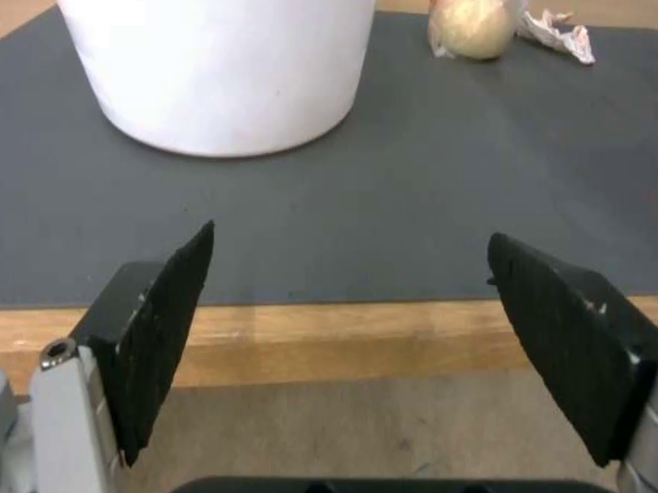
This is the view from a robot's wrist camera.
Prompt: Give me the depth of the surface at (503, 354). Answer in centimetres. Format: JSON
Response: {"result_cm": 15.9}

Prompt: What's farther from the viewpoint: the surface at (503, 282) or the surface at (576, 391)? Format: JSON
Response: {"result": "surface at (503, 282)"}

Prompt: Estimate the camera's range to the surface at (382, 258). Answer in centimetres. Format: JSON
Response: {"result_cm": 17.1}

Prompt: How far does the surface at (423, 209) lie from the point of view of this shot? Answer in centimetres. Format: JSON
Response: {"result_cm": 19.9}

